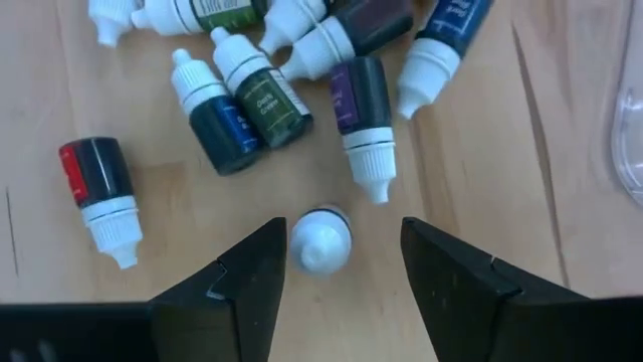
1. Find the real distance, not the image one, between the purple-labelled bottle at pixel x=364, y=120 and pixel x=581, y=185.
84 millimeters
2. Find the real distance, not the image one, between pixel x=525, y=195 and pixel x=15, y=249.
203 millimeters
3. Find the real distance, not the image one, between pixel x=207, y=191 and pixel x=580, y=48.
148 millimeters
